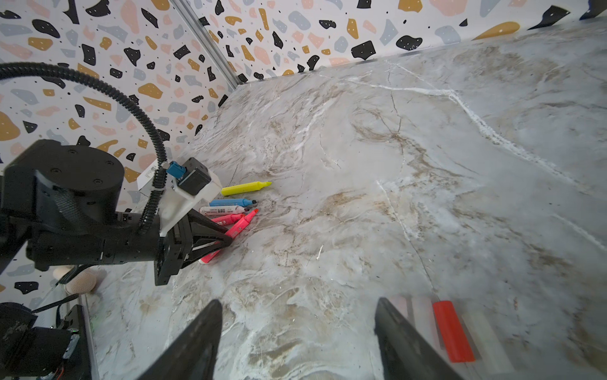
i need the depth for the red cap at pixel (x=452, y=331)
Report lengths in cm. 17 centimeters.
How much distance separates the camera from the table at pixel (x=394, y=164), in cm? 29 centimeters.
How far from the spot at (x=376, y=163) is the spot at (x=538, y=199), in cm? 16 centimeters.
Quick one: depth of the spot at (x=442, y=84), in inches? 13 inches.
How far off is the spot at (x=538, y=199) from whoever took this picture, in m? 0.20 meters.
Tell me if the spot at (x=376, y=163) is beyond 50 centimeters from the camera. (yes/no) No.
